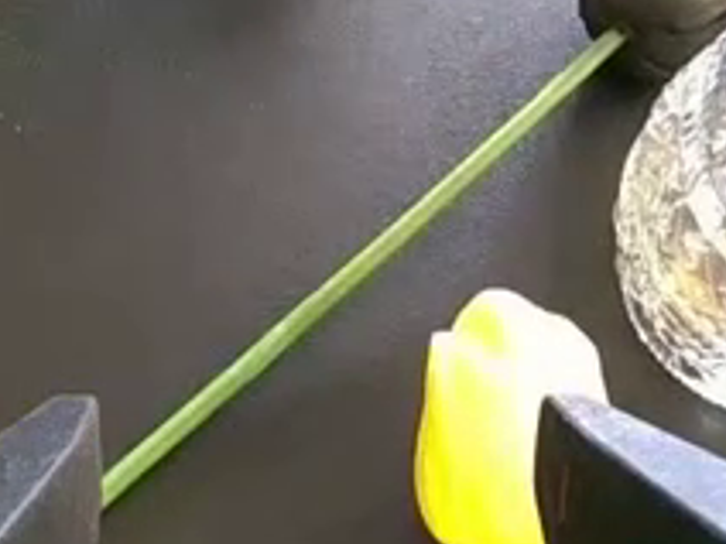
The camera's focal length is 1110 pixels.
- What's farther from the viewpoint: the spot at [443, 234] or the yellow tulip at pixel [494, 429]?
= spot at [443, 234]
- Does the spot at [49, 319] lie beyond 50 cm of the camera? Reply YES or NO.
= NO
- Work out how far the spot at [275, 402] is from the camera's viewpoint. In cm, please. Just the number.
= 22.3
- am i right that the spot at [183, 25] is further from camera than the spot at [710, 196]
Reply YES or NO.
= YES
- Distance, the yellow tulip at pixel [494, 429] to the spot at [183, 25] (cm)? Just the number.
= 12.3
- Are the camera and the spot at [652, 275] separated by more than 9.4 cm? Reply YES or NO.
= YES
- distance camera the spot at [166, 364]
In cm, please. Just the number.
= 22.3
